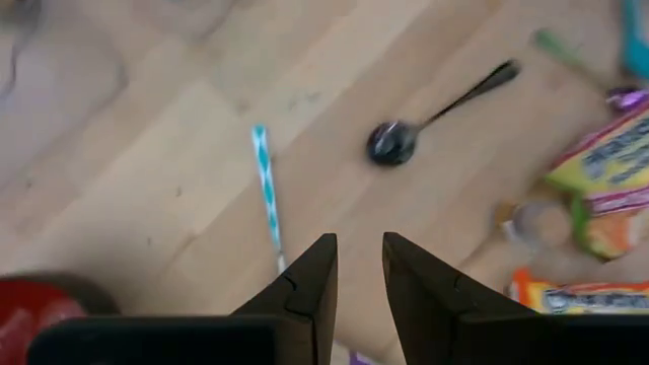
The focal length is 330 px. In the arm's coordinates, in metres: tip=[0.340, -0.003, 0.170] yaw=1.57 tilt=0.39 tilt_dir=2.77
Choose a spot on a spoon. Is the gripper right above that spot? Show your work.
Spoon: pixel (392, 144)
Where the gripper would land: (309, 210)
Gap right in the image ≈ 0.068 m
Gap up in the image ≈ 0.056 m
Image right, in the arm's axes = (cos(yaw), sin(yaw)) = (cos(1.57), sin(1.57)) = (0.001, 1.000)
Image up, in the arm's axes = (-sin(yaw), cos(yaw)) = (-1.000, 0.001)
Move = gap right × image right + gap up × image up = 0.068 × (0.001, 1.000) + 0.056 × (-1.000, 0.001) = (-0.056, 0.068) m
Goal = tip + move = (0.340, -0.003) + (-0.056, 0.068) = (0.284, 0.065) m
Distance to move = √((-0.056)² + 0.068²) = 0.088 m
Lined up (within 0.02 m)? 0.088 ≥ 0.02, so no
